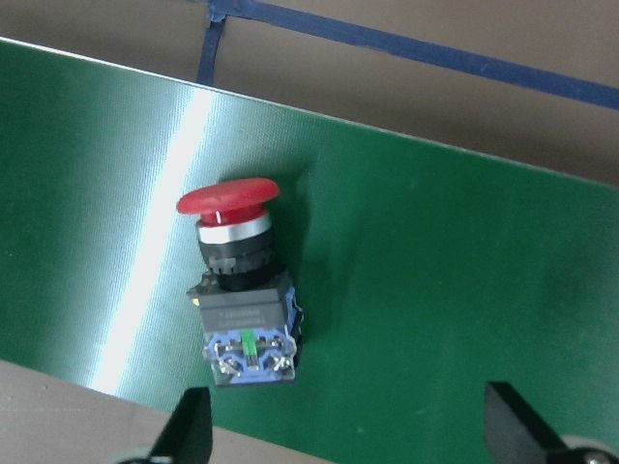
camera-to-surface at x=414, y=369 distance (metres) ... 0.191
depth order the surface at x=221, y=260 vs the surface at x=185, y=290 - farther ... surface at x=185, y=290
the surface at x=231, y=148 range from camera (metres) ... 0.182
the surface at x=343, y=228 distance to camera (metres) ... 0.183
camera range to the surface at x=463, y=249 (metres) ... 0.179
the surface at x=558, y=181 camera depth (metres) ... 0.168
